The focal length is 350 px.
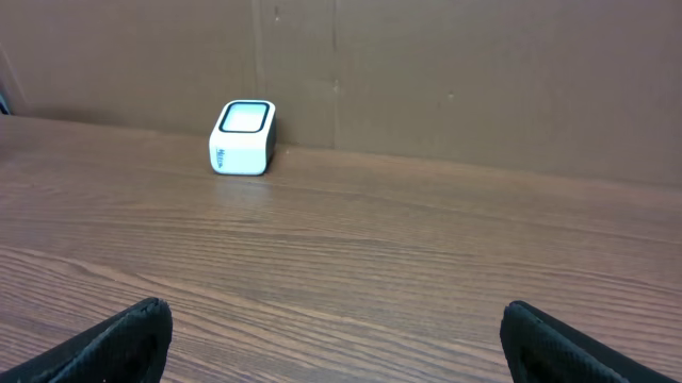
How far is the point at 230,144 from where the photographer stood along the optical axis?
0.526 meters

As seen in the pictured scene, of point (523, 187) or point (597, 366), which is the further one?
point (523, 187)

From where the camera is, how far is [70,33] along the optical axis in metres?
0.691

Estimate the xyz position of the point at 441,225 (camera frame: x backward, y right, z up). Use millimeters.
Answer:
(-438, 132, -44)

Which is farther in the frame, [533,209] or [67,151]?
[67,151]

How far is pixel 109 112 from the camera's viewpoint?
0.760m

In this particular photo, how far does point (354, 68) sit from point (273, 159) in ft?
0.679

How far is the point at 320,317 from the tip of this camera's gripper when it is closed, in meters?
0.231

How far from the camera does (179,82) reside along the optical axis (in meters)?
0.675

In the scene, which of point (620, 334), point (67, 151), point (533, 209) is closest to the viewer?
point (620, 334)

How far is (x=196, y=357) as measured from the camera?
275 mm

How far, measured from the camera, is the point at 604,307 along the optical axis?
0.322 meters

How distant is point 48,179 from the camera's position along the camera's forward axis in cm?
53.2

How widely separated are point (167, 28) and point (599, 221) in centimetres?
75.8

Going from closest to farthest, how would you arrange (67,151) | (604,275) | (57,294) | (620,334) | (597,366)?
(597,366)
(620,334)
(57,294)
(604,275)
(67,151)

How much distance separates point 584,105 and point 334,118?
0.392 metres

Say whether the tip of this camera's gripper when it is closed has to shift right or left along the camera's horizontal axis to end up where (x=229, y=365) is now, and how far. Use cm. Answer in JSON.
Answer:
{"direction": "left", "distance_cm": 8.5}

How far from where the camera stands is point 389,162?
602 mm

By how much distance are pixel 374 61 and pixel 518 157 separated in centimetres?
28.6

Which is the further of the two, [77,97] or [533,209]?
[77,97]

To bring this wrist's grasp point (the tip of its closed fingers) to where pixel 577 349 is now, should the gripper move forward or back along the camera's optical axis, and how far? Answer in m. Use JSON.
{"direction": "back", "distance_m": 0.029}

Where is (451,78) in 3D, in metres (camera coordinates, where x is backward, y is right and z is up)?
(-0.541, 0.178, 0.176)

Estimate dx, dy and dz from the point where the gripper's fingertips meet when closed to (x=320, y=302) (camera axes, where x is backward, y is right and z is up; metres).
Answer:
(-0.231, -0.016, -0.071)

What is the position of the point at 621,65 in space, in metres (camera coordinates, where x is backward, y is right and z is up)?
(-0.476, 0.395, 0.174)

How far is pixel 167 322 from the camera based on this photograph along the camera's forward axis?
95 millimetres

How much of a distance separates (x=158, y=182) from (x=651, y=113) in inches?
28.99

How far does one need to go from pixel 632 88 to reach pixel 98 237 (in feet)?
2.413
